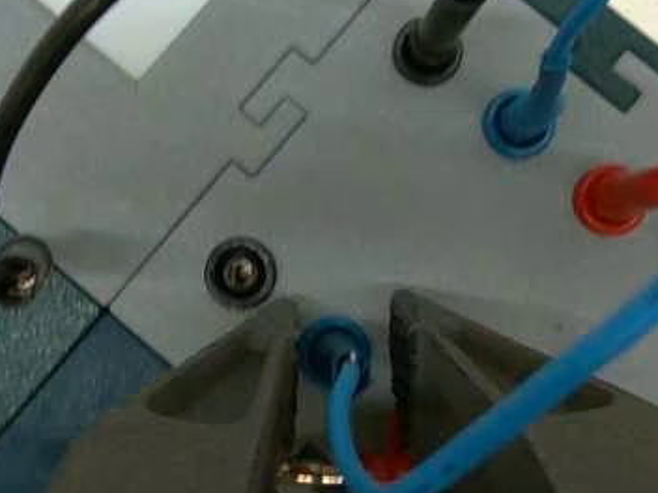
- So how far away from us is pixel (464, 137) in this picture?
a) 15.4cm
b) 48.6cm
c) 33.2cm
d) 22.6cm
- a
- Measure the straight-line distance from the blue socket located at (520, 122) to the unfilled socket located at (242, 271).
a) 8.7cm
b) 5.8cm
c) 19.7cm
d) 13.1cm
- b
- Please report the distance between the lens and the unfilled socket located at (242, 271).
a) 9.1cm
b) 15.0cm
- b
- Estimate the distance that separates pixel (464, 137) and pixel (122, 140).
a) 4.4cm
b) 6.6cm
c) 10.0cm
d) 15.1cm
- b
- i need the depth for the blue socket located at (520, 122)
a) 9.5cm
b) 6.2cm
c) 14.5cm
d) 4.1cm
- c
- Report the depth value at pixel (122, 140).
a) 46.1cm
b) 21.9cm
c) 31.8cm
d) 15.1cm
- d
